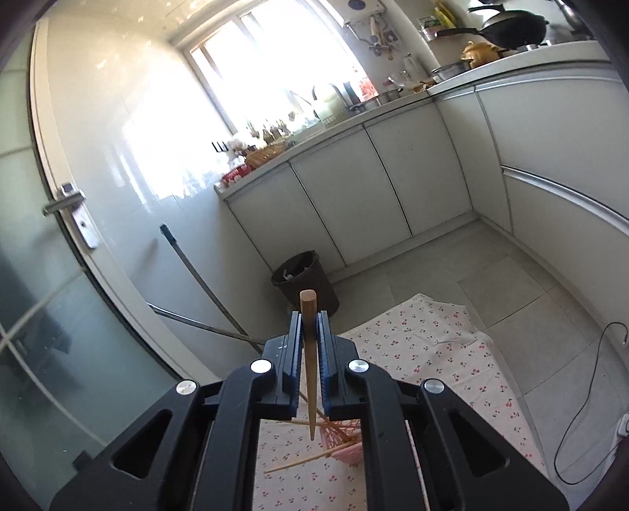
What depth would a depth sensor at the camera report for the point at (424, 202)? approximately 114.3 cm
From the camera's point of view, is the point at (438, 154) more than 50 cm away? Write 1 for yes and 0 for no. 1
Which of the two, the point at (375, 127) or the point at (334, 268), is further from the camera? the point at (334, 268)
